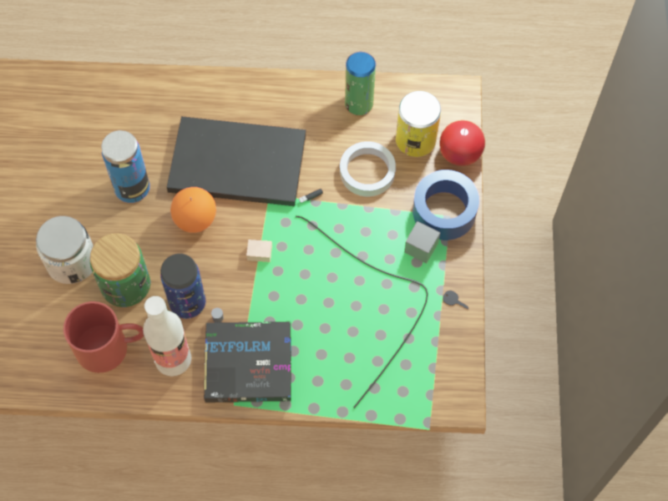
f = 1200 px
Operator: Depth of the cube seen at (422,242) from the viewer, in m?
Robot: approx. 2.04 meters
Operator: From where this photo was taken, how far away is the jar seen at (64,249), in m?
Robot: approx. 1.97 meters
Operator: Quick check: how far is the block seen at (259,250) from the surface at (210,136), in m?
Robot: approx. 0.24 meters
